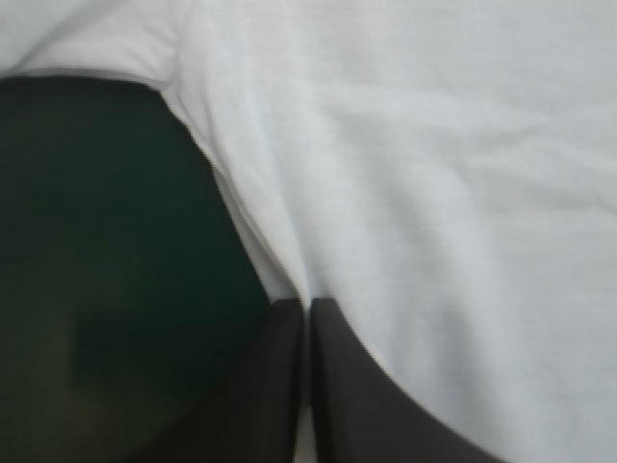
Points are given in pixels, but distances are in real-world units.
(1) Tell me how far it is between the spot at (x=388, y=170) and the spot at (x=560, y=262). Tell me briefly.
Solution: It's about 0.053 metres.
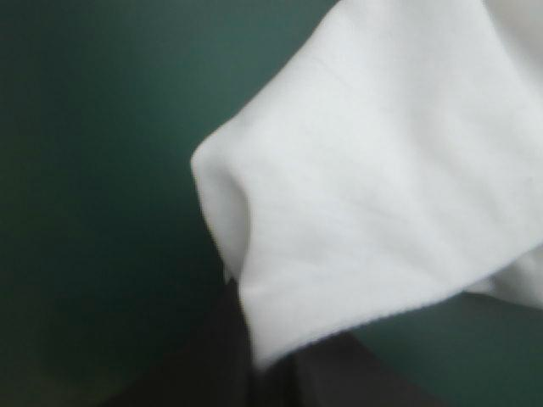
(2) Tell me how far it is between the spot at (x=451, y=146) and the spot at (x=296, y=156). Tell me briefly.
Solution: It's about 0.048 metres.
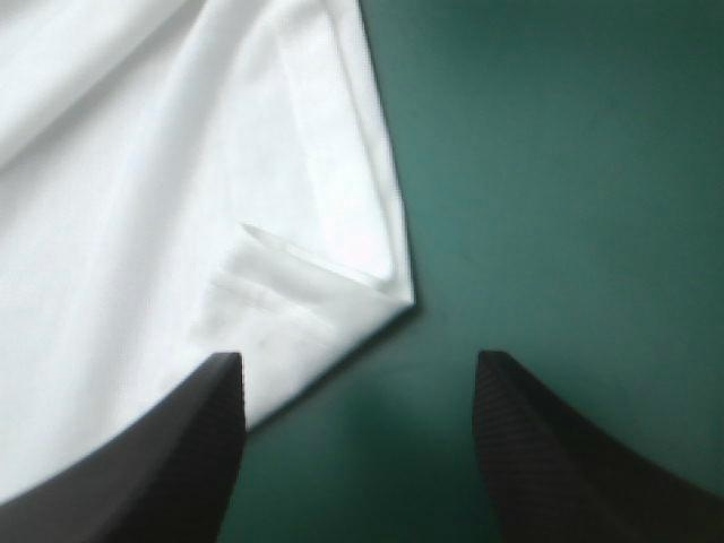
(3) Tell me how far it is between the spot at (x=277, y=388) and the spot at (x=139, y=257). Tell me briefly.
Solution: It's about 0.070 metres.
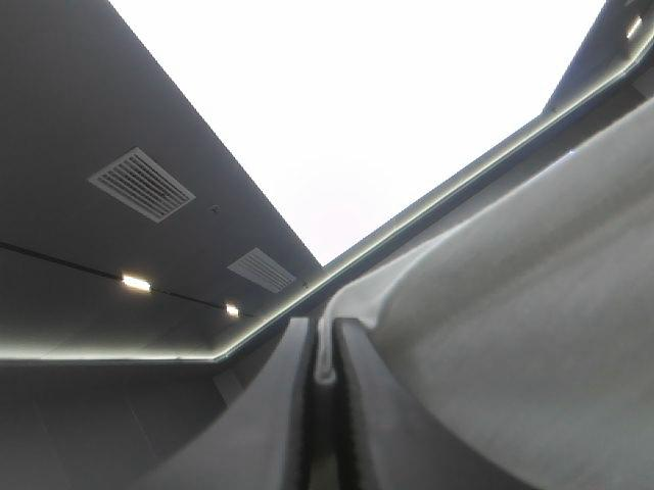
(4) Tell me how far it is between the spot at (x=221, y=451) and the spot at (x=455, y=469). Tell me briefly.
Solution: It's about 0.030 metres.
